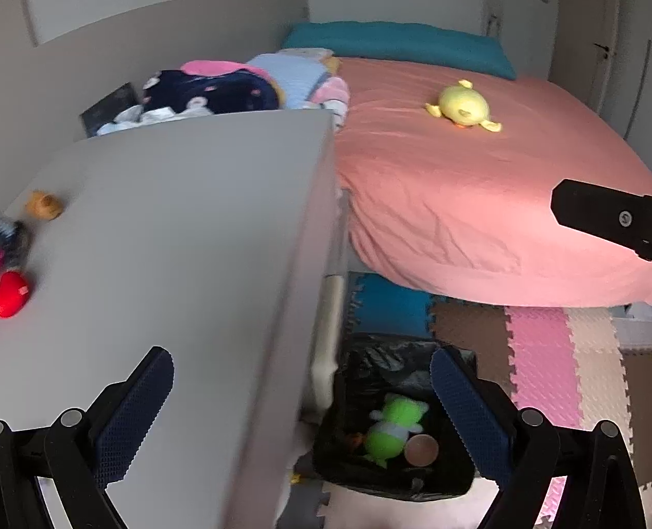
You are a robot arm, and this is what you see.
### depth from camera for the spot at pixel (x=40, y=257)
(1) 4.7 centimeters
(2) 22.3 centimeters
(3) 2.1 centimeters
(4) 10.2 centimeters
(2)

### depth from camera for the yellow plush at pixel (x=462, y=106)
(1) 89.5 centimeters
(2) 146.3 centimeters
(1)

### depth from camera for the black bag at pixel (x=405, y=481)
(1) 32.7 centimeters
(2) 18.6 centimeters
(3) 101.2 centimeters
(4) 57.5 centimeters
(4)

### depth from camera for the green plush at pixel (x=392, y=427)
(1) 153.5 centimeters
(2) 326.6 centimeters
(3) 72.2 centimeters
(3)

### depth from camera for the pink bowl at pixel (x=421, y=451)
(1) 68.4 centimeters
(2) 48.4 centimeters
(1)

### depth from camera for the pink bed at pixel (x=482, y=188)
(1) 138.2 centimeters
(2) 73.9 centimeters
(2)

